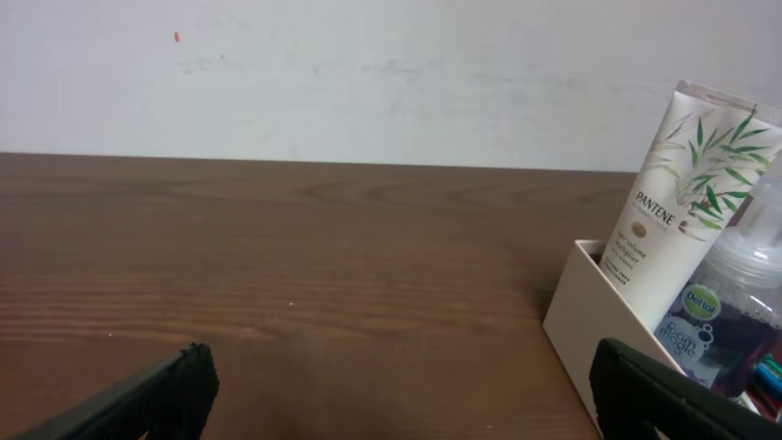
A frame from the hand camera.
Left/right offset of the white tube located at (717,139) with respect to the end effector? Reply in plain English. 0.175 m to the right to line up with the white tube.
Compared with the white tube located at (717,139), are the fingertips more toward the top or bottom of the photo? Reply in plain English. The fingertips are nearer the bottom of the photo than the white tube located at (717,139).
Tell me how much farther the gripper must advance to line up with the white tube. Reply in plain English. It's 0.139 m.
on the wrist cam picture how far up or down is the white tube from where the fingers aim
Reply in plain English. The white tube is 0.019 m up.
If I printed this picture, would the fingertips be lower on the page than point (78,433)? No.
